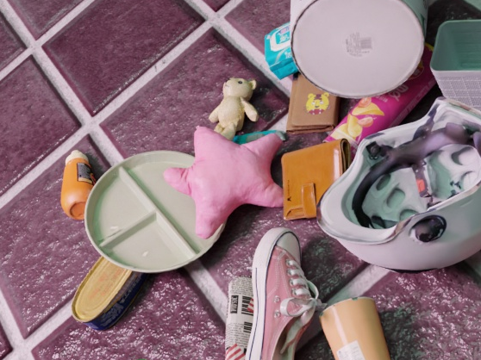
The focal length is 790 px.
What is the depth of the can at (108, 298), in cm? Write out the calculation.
Endpoints: (121, 267), (88, 326)
Physical size ~ 10.8 cm
Size in the image = sqrt((121 - 88)**2 + (326 - 267)**2) = 68 px
Depth = focal length * physical size / size in the image = 790 * 10.8 / 68 = 125.5 cm
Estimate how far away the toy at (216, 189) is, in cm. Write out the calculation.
Endpoints: (167, 182), (275, 182)
Physical size ~ 16.8 cm
Size in the image = 275 - 167 = 108 px
Depth = focal length * physical size / size in the image = 790 * 16.8 / 108 = 122.9 cm
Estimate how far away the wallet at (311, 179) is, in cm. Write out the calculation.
Endpoints: (316, 144), (316, 217)
Physical size ~ 10.6 cm
Size in the image = 217 - 144 = 73 px
Depth = focal length * physical size / size in the image = 790 * 10.6 / 73 = 114.7 cm
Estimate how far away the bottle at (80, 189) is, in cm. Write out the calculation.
Endpoints: (83, 152), (72, 219)
Physical size ~ 11.9 cm
Size in the image = sqrt((83 - 72)**2 + (219 - 152)**2) = 68 px
Depth = focal length * physical size / size in the image = 790 * 11.9 / 68 = 138.2 cm
